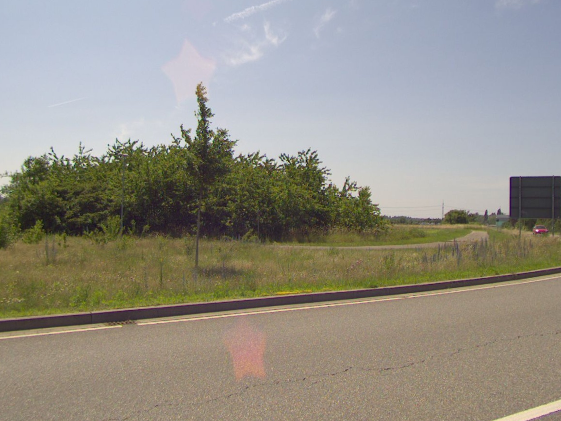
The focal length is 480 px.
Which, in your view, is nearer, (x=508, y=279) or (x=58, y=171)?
(x=508, y=279)

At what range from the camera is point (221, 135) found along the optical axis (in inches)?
595

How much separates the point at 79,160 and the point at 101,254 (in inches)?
1282

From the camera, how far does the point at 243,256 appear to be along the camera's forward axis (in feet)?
58.2

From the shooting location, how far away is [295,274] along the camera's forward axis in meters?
12.0

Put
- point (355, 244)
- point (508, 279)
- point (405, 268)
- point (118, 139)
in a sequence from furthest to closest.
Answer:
point (118, 139) → point (355, 244) → point (405, 268) → point (508, 279)

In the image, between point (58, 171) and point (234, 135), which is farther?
point (58, 171)

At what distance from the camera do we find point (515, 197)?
37638 mm

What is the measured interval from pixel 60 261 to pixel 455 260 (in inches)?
474

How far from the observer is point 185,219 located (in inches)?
1426

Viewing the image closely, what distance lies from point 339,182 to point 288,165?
5.91 meters

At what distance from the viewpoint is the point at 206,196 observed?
110 ft

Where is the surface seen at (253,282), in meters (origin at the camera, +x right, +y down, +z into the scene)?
(-0.61, 1.50, 10.45)

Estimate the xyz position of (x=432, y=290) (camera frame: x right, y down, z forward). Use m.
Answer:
(3.07, 1.57, 10.16)

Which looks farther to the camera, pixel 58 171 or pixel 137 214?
pixel 58 171

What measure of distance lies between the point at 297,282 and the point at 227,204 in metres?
23.1

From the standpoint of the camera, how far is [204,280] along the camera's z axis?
401 inches

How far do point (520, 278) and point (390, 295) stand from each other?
15.4 ft

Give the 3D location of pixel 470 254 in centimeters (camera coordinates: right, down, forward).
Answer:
(593, 133, 1571)

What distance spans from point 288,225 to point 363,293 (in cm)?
2316

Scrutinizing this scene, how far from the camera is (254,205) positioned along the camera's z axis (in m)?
32.5

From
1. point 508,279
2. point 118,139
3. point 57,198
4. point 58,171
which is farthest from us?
point 118,139

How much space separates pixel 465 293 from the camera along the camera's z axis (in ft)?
32.0
